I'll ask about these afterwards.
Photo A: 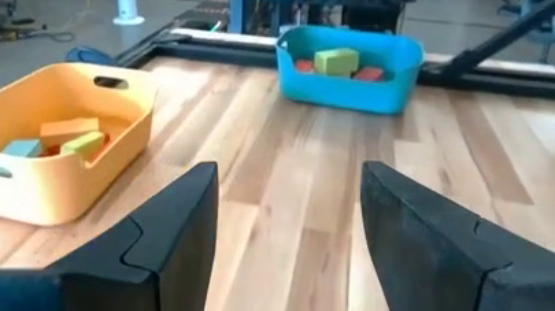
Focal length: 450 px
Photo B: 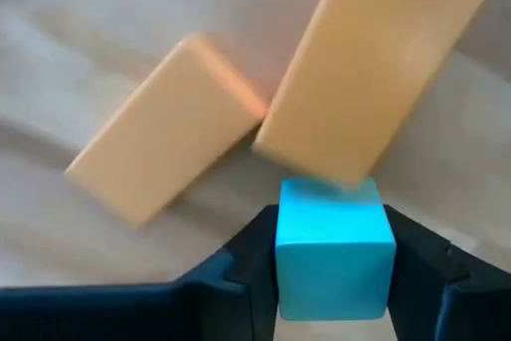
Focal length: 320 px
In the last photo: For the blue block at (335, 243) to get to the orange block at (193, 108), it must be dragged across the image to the left.
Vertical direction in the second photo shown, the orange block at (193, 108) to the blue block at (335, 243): down.
